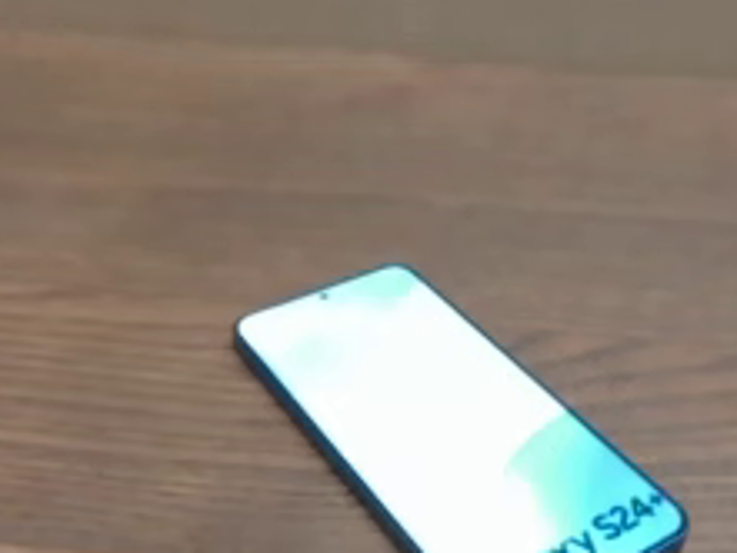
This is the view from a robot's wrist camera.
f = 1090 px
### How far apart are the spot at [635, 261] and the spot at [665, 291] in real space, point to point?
2.3 cm

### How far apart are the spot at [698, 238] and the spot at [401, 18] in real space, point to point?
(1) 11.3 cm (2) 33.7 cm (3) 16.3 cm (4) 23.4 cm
(4) 23.4 cm

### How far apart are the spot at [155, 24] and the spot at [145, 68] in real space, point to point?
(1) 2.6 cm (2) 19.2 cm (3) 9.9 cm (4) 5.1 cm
(4) 5.1 cm

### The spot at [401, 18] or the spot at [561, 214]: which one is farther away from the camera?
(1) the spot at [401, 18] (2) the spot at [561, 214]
(1) the spot at [401, 18]

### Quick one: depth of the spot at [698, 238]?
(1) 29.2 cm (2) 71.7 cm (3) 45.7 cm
(3) 45.7 cm

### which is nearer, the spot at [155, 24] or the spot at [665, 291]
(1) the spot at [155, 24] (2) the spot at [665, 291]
(2) the spot at [665, 291]

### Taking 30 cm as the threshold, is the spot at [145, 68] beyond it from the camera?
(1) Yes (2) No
(1) Yes

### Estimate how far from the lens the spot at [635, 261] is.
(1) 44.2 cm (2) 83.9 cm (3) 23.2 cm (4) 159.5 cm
(1) 44.2 cm

